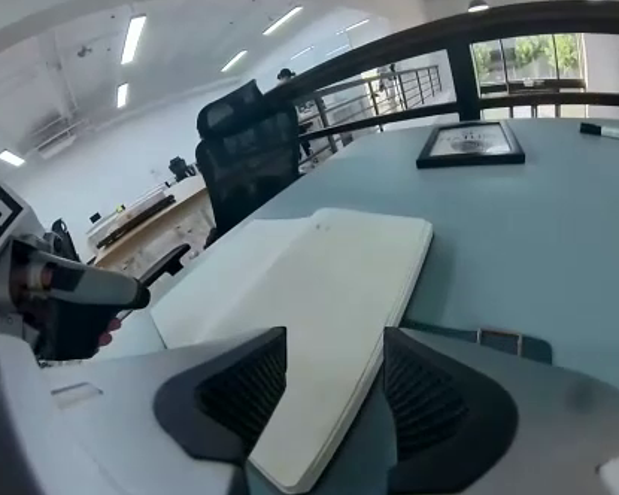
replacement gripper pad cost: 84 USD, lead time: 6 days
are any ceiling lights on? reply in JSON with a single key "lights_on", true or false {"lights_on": true}
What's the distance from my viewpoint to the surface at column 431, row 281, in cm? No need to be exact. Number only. 15
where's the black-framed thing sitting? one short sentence It's on the blue-green table, near the railing.
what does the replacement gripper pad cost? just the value 84 USD
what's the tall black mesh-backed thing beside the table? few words an office chair
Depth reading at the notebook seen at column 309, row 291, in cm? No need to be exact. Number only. 18
